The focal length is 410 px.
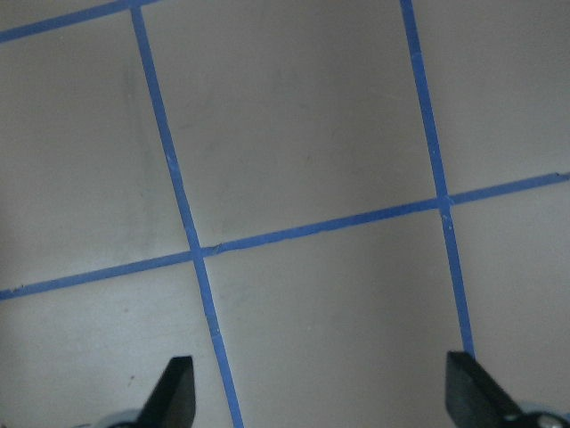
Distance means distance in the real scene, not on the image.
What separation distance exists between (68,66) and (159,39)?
0.090 m

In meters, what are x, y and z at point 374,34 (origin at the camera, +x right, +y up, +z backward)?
(0.079, 0.161, -0.372)

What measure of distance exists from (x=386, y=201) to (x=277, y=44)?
0.575 feet

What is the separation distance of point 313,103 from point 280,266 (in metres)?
0.156

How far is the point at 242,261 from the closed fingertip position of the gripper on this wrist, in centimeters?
24.6

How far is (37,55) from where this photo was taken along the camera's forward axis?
382 millimetres

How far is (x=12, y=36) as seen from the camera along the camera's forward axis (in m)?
0.381

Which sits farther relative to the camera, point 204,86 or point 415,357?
point 415,357

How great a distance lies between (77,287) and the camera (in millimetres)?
408

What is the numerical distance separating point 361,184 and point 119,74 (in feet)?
0.805

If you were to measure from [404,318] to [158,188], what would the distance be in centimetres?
26.8

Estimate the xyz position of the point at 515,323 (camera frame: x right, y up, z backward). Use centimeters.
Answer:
(22.1, -10.6, -40.0)

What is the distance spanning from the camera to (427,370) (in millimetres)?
408

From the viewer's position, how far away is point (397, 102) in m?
0.378

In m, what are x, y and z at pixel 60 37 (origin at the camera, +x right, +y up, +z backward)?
(-0.209, 0.162, -0.380)

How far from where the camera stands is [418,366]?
0.408 meters

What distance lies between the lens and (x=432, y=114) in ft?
1.242

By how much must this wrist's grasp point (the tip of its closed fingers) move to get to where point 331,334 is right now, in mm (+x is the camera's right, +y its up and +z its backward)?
(32, -61, -246)

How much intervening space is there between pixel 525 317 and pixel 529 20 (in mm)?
274

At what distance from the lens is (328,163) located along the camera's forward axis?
1.269ft

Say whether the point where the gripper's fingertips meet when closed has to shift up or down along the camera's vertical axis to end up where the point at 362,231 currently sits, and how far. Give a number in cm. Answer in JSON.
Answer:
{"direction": "up", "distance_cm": 4.1}

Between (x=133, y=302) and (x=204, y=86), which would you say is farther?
(x=133, y=302)

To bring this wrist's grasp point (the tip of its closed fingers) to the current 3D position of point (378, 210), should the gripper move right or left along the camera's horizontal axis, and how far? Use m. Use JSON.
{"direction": "right", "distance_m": 0.075}

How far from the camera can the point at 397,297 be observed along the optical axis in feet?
1.313
